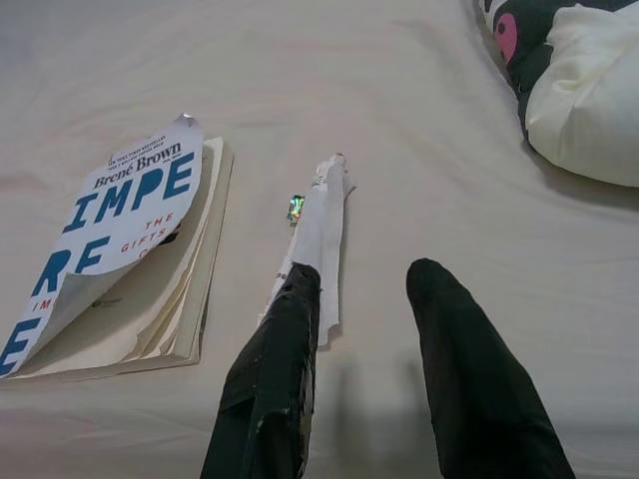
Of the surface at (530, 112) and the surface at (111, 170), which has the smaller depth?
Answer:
the surface at (530, 112)
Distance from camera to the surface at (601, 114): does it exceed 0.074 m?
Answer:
yes
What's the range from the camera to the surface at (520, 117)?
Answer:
0.195 m
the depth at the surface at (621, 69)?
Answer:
0.140 m
